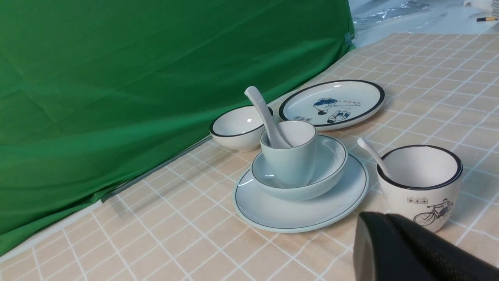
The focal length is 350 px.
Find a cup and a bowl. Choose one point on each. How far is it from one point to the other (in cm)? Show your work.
Cup: pixel (291, 161), depth ≈ 43.0 cm
Bowl: pixel (232, 120), depth ≈ 64.3 cm
Difference in the image plane ≈ 10.5 cm
Depth difference = 64.3 - 43.0 = 21.3 cm
Total distance = sqrt(difference in the image plane^2 + depth difference^2) = sqrt(10.5^2 + 21.3^2) = 23.7 cm
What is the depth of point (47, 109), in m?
0.55
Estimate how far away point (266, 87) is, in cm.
77.8
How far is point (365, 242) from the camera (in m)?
0.10
